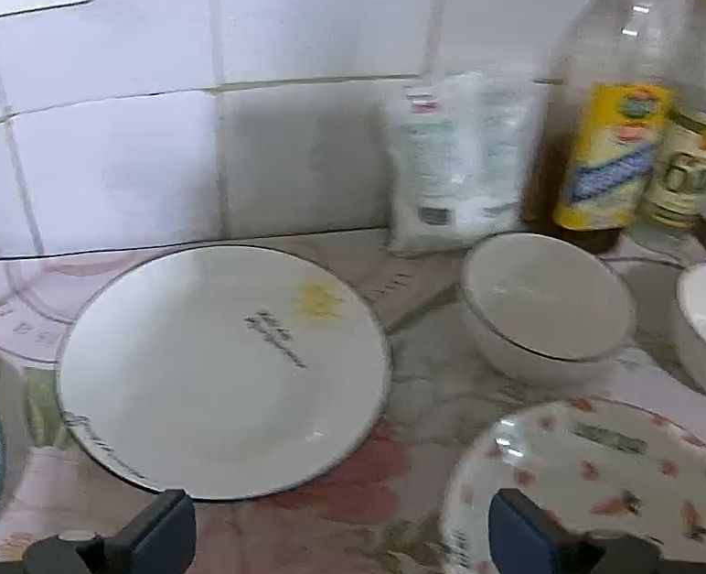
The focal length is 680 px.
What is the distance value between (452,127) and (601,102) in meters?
0.111

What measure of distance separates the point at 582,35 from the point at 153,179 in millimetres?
333

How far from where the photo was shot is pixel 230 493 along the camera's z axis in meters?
0.386

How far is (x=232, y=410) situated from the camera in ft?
1.421

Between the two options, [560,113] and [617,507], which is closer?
[617,507]

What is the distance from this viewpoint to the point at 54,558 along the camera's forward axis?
88mm

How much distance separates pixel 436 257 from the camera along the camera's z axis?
55.5 cm

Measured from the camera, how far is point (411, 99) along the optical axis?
0.489 metres

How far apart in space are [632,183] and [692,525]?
26.6 cm

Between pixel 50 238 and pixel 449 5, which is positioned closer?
pixel 449 5

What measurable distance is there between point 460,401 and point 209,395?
0.170 metres

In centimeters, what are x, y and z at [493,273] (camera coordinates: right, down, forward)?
(10.1, -1.1, 50.1)

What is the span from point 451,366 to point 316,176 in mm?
175

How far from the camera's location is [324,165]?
526 millimetres

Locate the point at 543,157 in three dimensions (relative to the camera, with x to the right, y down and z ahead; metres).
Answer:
(0.153, -0.106, 0.544)

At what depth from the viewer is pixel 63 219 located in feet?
1.645

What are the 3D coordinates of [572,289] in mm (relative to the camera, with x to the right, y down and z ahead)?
(166, 0, 515)

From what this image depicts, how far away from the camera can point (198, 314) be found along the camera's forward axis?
1.612ft

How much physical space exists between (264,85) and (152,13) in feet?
0.313

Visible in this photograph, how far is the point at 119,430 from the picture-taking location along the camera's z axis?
16.18 inches

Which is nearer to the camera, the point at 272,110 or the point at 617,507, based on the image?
the point at 617,507
